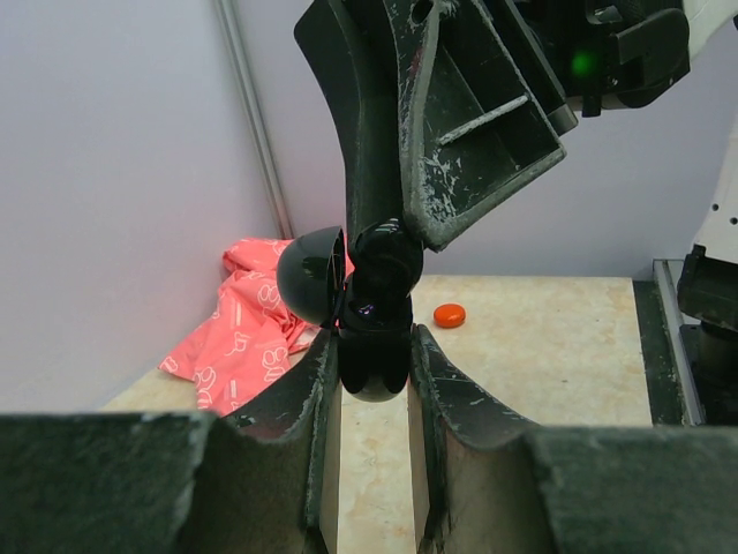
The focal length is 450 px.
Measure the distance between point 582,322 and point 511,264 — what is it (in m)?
0.24

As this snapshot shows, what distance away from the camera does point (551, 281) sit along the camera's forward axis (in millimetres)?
754

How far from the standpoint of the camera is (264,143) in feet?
3.07

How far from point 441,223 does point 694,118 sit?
72.1 centimetres

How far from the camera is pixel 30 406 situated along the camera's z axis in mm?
581

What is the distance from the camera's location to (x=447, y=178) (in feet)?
0.39

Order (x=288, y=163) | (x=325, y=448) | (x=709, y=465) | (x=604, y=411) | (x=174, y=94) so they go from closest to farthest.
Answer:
(x=709, y=465), (x=325, y=448), (x=604, y=411), (x=174, y=94), (x=288, y=163)

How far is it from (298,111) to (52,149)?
16.97 inches

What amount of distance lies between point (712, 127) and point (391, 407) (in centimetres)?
59.7

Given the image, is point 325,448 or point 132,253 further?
point 132,253

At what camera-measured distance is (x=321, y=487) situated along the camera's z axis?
84 mm

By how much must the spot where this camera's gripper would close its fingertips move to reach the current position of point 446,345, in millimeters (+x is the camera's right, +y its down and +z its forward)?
(101, 77, 489)

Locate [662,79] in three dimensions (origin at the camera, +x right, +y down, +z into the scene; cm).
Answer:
(15.2, -10.5, 23.6)

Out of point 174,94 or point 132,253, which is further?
point 174,94

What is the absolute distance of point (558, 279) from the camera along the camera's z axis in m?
0.75

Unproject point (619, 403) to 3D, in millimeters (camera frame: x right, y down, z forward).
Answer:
(264, 135, 482)

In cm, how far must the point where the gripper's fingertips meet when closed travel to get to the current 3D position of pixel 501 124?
8.3

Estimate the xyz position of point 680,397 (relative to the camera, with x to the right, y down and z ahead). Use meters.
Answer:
(0.331, 0.129, 0.482)

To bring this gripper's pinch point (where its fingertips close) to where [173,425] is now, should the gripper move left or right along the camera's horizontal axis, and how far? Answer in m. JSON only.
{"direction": "left", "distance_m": 0.016}

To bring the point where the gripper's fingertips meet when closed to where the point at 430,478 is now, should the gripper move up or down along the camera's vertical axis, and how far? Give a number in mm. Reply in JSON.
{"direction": "down", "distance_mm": 17}

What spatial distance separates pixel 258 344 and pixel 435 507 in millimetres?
608

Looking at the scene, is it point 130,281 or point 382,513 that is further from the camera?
point 130,281

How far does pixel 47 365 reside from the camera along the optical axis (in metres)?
0.60

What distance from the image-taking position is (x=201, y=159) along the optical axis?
0.81m

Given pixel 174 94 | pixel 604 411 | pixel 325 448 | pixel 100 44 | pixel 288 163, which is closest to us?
pixel 325 448

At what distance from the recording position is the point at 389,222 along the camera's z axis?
111 mm

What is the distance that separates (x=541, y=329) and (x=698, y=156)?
1.147 feet
